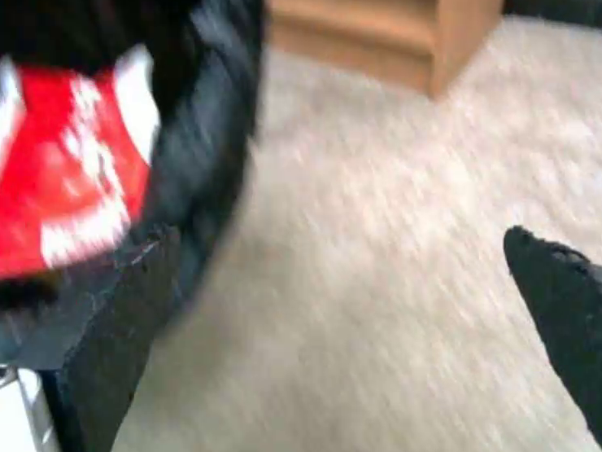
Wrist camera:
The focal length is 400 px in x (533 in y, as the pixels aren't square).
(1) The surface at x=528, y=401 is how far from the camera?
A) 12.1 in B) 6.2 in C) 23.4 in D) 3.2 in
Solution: A
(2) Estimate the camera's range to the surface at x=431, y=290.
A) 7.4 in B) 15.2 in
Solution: B
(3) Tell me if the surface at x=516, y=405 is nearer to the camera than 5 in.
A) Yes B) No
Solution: B
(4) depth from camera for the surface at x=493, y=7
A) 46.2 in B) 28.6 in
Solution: B
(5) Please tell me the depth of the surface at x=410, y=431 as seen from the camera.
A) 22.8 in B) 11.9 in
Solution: B
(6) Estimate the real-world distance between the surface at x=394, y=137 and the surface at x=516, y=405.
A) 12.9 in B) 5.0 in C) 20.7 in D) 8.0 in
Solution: A
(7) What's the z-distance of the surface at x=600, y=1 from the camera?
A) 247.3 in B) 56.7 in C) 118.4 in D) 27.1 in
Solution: D
